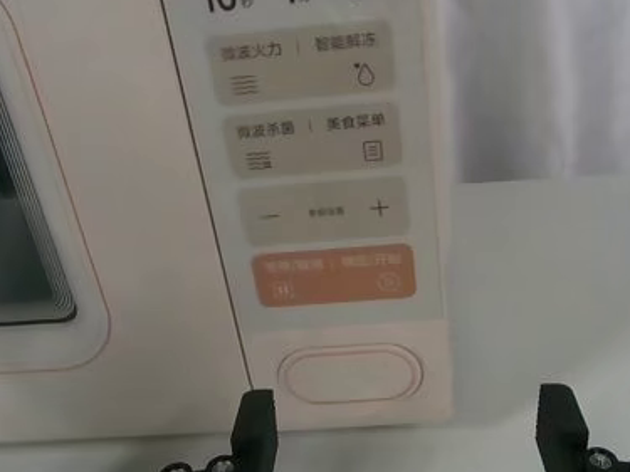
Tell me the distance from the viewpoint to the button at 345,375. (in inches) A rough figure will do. Maybe 10 in.
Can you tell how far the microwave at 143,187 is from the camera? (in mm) The microwave at 143,187 sits about 232 mm away.
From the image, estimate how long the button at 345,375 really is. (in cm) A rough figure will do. My estimate is 6 cm.
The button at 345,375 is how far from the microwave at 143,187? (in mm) It's about 107 mm.
